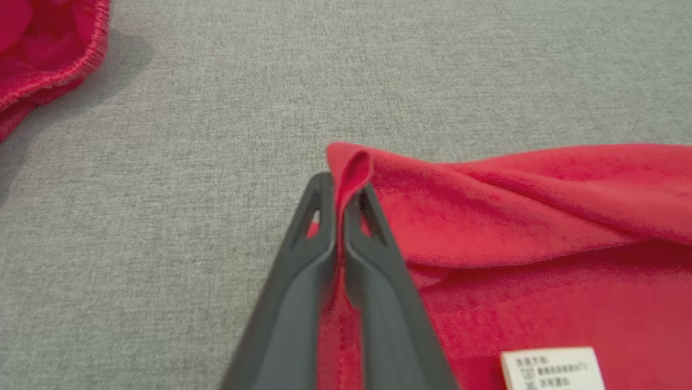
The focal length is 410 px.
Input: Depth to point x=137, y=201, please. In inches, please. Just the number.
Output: 5.8
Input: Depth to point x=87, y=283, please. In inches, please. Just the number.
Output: 5.2
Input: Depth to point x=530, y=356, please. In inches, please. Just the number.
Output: 4.4
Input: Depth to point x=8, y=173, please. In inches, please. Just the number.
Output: 6.0
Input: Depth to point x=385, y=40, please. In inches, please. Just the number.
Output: 8.0
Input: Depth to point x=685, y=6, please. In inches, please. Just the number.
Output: 9.2
